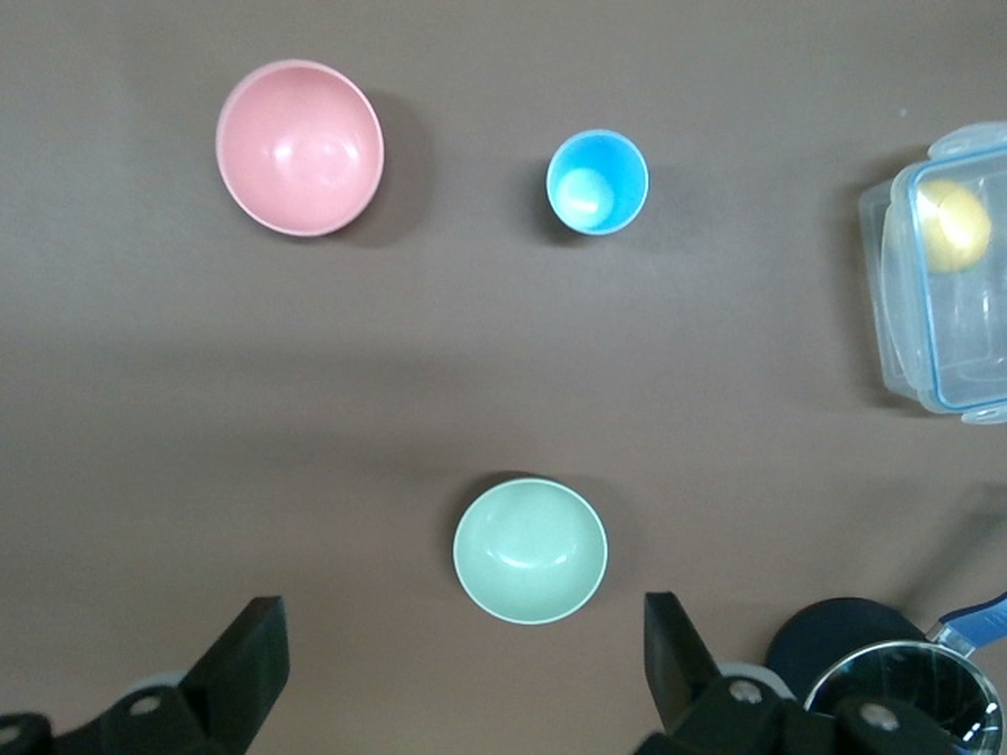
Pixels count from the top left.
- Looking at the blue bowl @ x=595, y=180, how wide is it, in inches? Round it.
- 3 inches.
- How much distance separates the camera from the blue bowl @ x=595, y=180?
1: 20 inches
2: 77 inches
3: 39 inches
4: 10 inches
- 1: 20 inches
